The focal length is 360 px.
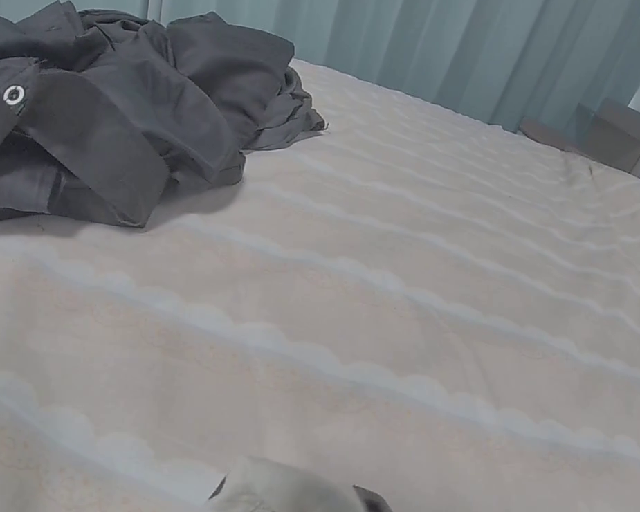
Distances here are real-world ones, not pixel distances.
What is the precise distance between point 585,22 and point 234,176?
1433 millimetres

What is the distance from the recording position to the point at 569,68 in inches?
42.65

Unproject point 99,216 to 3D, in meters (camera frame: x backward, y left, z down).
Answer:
(-0.213, 0.141, -0.028)

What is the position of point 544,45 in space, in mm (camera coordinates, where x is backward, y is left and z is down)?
(-1043, -762, -768)

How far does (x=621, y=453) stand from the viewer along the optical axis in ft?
0.494

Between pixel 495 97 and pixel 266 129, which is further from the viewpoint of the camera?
pixel 495 97

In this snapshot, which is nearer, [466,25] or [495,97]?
[466,25]

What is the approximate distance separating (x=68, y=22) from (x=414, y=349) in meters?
0.343

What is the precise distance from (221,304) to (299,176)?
182 millimetres

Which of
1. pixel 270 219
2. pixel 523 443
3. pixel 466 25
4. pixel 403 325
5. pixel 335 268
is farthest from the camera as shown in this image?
pixel 466 25

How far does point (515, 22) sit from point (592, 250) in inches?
40.20

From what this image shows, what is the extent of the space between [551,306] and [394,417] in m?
0.193

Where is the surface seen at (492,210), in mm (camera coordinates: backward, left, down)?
(-396, -201, -57)

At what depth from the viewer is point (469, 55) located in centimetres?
107.8

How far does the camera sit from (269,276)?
213 millimetres

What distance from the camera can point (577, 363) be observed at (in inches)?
8.20

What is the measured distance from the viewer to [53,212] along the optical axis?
195mm

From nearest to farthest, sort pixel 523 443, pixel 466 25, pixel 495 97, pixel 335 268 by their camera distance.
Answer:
pixel 523 443, pixel 335 268, pixel 466 25, pixel 495 97

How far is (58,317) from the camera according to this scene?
15.4 cm

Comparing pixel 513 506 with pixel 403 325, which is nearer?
pixel 513 506

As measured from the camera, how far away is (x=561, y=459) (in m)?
0.144

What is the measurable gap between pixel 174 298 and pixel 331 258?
0.105 meters

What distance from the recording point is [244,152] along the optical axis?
14.07 inches
